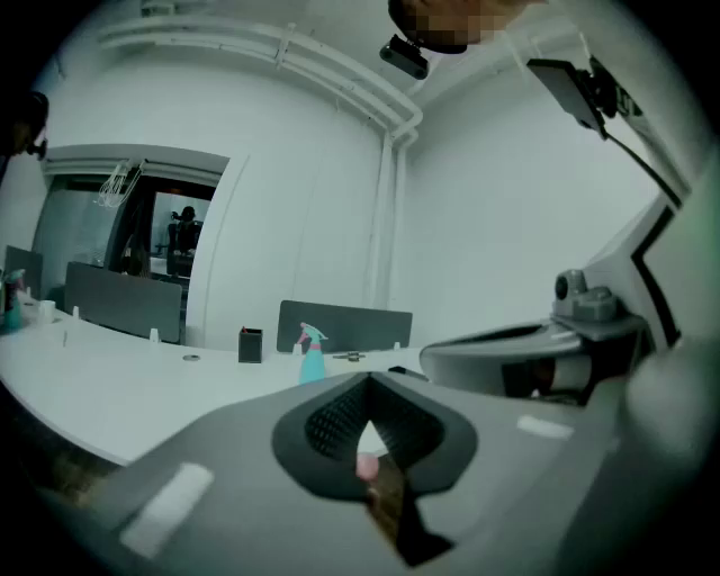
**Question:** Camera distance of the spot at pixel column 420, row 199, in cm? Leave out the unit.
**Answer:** 129.7

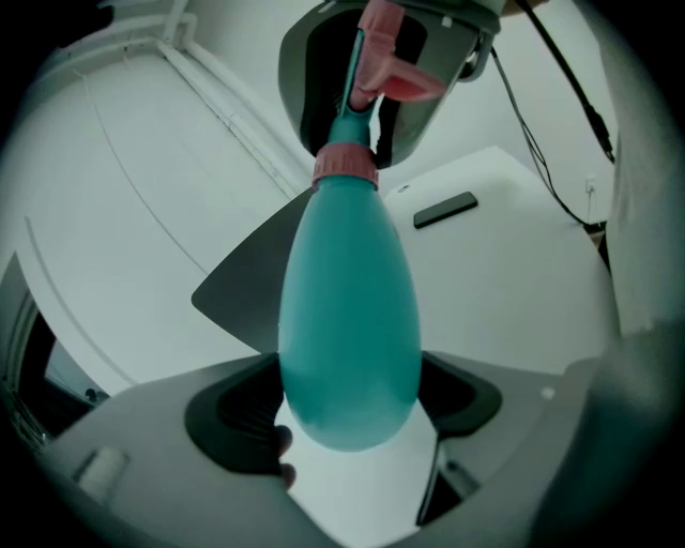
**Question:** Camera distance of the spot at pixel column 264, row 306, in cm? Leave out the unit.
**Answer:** 34.9

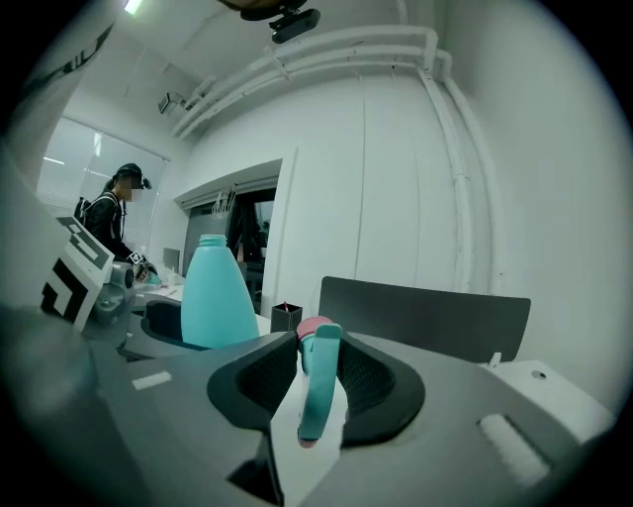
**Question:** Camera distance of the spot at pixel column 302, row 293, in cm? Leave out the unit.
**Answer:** 82.8

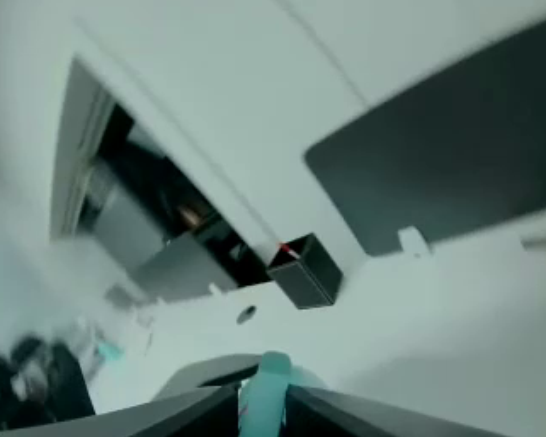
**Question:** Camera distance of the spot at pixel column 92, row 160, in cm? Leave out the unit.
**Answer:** 132.4

